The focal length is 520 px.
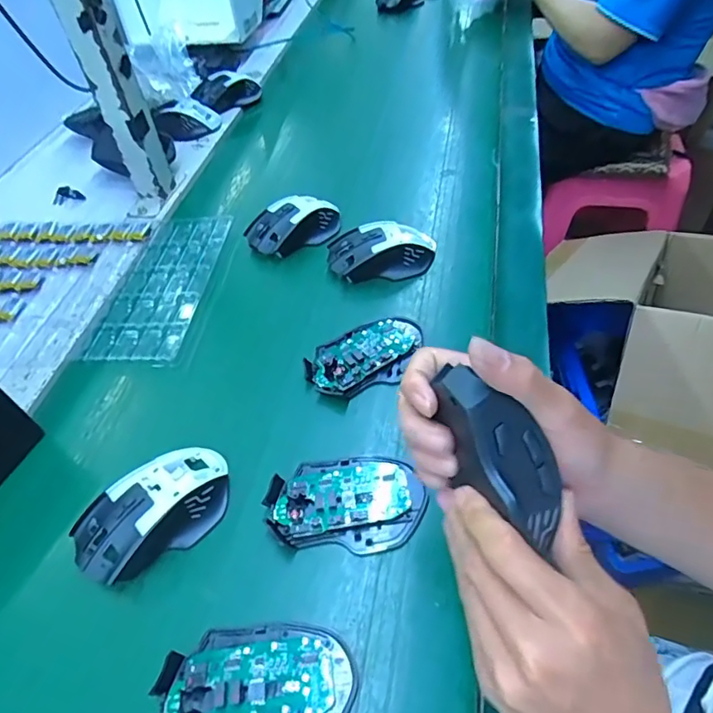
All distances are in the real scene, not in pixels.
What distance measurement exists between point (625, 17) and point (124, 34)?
84.9cm

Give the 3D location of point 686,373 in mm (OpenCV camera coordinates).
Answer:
(423, 21, 668)

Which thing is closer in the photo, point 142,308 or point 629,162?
point 142,308

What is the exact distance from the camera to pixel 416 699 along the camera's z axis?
307mm

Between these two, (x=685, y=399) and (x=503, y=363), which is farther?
(x=685, y=399)

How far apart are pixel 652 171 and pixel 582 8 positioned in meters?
0.340

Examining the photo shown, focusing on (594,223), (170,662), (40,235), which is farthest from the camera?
(594,223)

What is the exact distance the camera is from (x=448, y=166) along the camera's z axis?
2.250 ft

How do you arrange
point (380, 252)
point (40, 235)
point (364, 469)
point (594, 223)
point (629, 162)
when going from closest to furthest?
point (364, 469) → point (380, 252) → point (40, 235) → point (629, 162) → point (594, 223)

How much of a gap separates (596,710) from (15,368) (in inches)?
21.25

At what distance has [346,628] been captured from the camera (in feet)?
1.099

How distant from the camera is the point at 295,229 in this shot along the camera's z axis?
581 mm

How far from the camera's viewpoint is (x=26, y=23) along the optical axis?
0.703 m

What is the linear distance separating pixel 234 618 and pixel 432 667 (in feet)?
0.430

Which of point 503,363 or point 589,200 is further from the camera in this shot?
point 589,200

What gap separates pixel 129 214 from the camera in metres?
0.668

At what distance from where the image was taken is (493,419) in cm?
24.4

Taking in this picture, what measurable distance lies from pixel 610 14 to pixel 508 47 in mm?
176

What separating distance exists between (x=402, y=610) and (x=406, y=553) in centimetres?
3.7

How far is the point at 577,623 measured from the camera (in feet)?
0.685

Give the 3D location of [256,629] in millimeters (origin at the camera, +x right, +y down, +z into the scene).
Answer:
(-65, 176, 338)

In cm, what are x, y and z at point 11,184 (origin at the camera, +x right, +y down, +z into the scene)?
(-50.1, -25.0, 76.4)

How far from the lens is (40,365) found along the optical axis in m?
0.508
